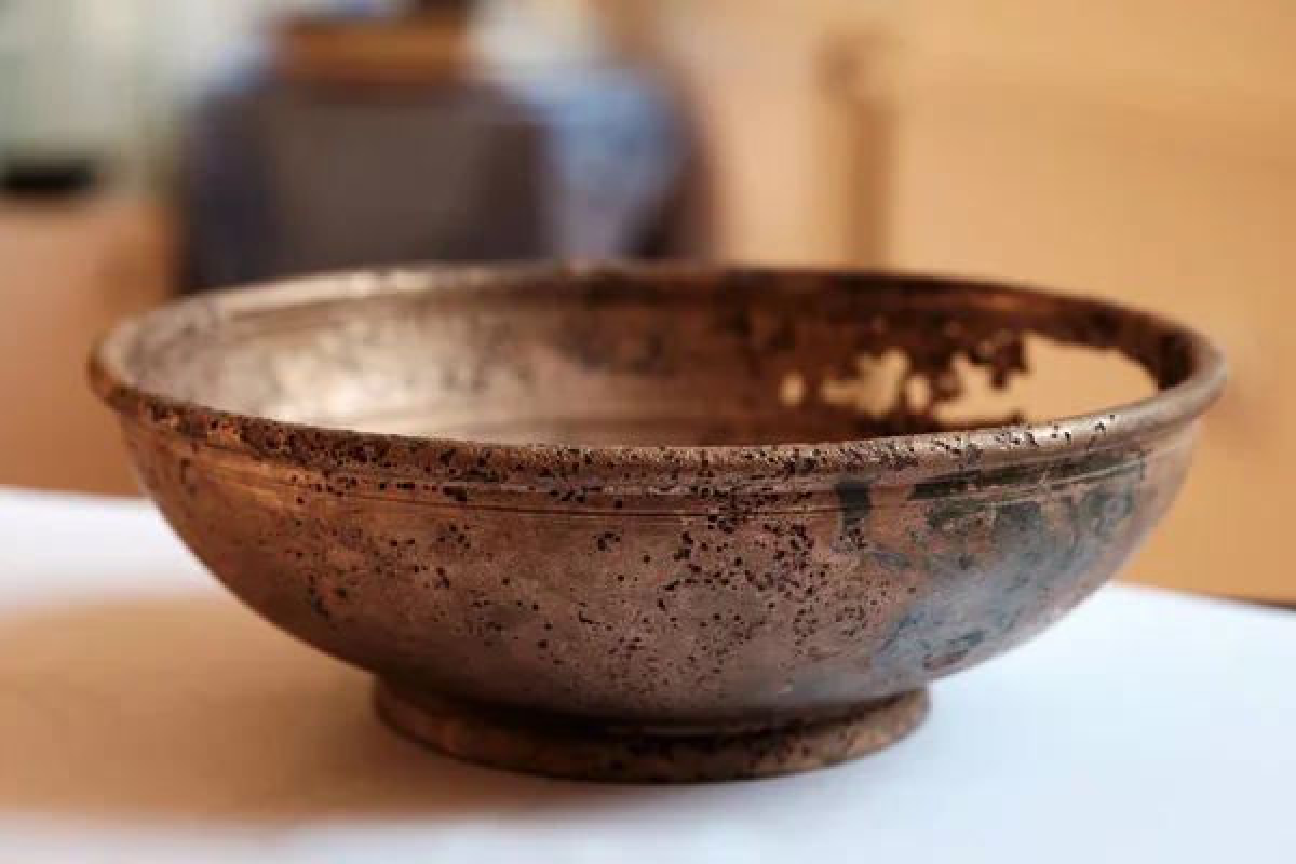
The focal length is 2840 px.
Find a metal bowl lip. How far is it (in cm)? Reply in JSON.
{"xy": [642, 461], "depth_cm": 45.7}
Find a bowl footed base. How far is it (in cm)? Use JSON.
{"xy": [644, 741], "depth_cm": 52.2}
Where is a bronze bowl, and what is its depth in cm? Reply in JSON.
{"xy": [644, 491], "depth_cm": 46.2}
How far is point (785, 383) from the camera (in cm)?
68.2
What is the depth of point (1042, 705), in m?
0.57
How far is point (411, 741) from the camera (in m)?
0.54
